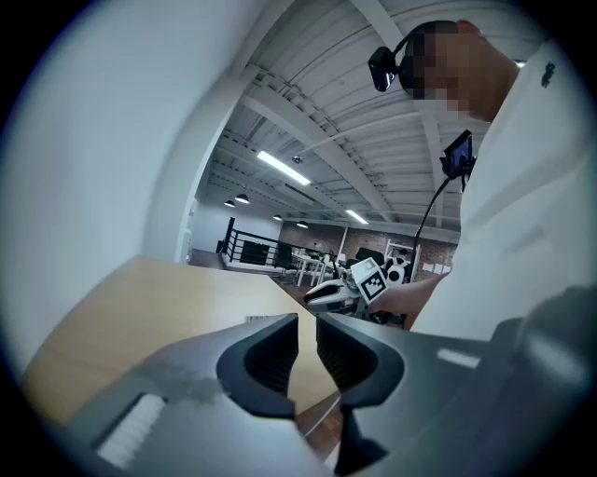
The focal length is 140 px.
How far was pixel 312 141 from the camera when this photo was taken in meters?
1.948

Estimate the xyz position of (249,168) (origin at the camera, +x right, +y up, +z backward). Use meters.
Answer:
(-1.599, 2.271, -3.869)

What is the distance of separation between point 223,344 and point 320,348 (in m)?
0.078

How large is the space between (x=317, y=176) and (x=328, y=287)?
3.776m

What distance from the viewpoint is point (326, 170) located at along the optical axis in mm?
3233

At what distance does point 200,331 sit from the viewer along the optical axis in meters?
0.354

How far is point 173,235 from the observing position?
934 millimetres

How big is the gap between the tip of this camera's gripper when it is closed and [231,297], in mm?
676

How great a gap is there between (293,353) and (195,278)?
2.793ft

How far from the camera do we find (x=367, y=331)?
7.0 cm

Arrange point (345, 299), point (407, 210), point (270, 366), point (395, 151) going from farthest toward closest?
1. point (407, 210)
2. point (395, 151)
3. point (345, 299)
4. point (270, 366)

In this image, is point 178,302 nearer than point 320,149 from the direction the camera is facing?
Yes

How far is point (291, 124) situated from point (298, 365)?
8.150 ft

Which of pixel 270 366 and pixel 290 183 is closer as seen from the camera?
pixel 270 366

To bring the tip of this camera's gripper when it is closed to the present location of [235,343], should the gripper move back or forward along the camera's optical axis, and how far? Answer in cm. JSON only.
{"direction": "back", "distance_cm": 5.0}

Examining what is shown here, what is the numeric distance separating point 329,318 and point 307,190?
172.23 inches

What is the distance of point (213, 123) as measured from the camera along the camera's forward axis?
93.0cm

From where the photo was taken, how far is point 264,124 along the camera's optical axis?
2.150m

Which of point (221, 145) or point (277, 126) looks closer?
point (277, 126)

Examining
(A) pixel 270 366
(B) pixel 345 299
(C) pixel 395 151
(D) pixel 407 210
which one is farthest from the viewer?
(D) pixel 407 210

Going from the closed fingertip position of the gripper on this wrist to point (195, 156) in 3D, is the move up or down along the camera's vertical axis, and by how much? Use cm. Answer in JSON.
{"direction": "up", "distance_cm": 79.3}

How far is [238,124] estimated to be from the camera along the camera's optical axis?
2.226 metres

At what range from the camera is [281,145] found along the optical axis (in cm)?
269.5

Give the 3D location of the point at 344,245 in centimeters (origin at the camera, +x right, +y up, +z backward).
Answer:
(141.6, -10.6, -456.6)

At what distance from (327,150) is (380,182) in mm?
1710

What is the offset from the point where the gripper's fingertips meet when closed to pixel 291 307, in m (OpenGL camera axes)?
(-0.065, -0.308, -0.622)

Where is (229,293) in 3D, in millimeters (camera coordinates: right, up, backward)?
(-380, -270, -663)
